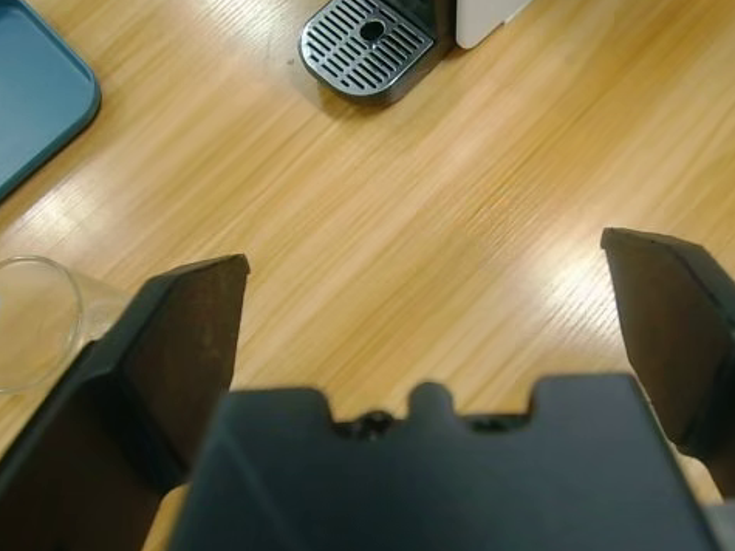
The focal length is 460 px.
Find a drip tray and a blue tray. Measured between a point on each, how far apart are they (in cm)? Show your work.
Drip tray: at (359, 45), depth ≈ 32.8 cm
Blue tray: at (8, 95), depth ≈ 35.2 cm
Offset across the image ≈ 28.1 cm
Depth offset = 35.2 - 32.8 = 2.4 cm
Straight-line distance = √(offset across the image² + depth offset²) = √(28.1² + 2.4²) = 28.2 cm
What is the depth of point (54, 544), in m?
0.062
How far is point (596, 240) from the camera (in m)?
0.316
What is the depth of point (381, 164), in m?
0.334
